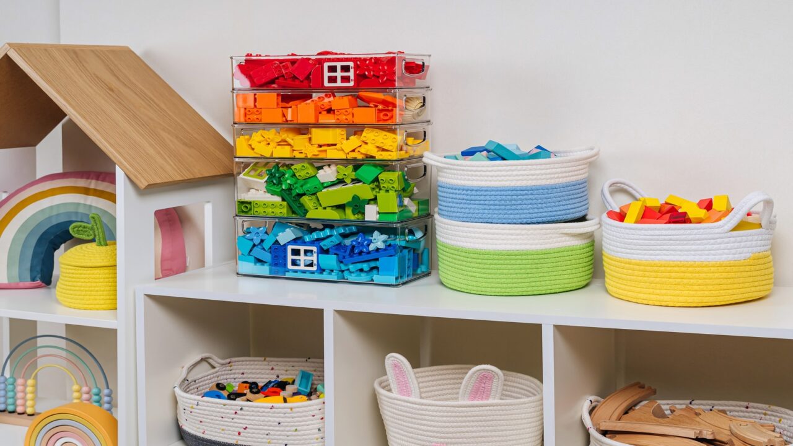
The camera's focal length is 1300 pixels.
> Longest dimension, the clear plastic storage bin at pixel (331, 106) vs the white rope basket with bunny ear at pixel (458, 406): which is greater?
The clear plastic storage bin
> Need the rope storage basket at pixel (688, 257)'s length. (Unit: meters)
0.24 m
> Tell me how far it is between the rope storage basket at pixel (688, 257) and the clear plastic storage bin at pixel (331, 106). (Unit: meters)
0.63 m
